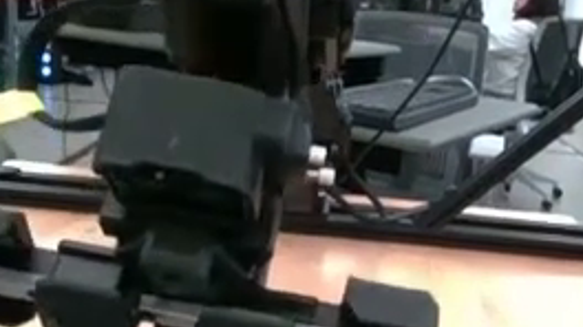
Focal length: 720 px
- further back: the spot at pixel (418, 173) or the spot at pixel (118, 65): spot at pixel (118, 65)
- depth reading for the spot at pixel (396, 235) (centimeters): 76
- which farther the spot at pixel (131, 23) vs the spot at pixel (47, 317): spot at pixel (131, 23)
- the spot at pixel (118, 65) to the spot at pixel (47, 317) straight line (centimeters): 108
